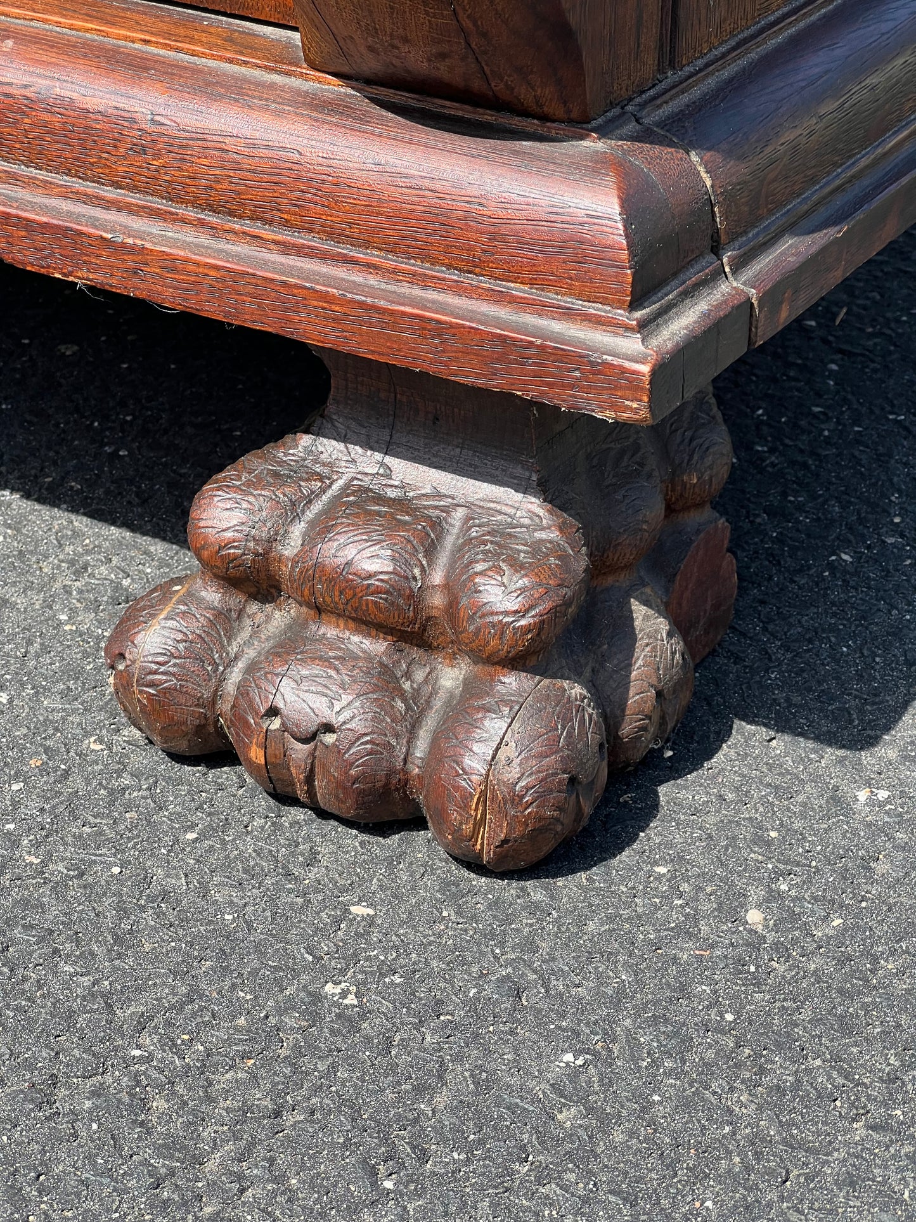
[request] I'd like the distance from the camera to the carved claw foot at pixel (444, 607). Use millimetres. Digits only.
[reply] 608
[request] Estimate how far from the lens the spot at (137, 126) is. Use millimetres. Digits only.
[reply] 615
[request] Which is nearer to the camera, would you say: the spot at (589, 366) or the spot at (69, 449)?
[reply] spot at (589, 366)
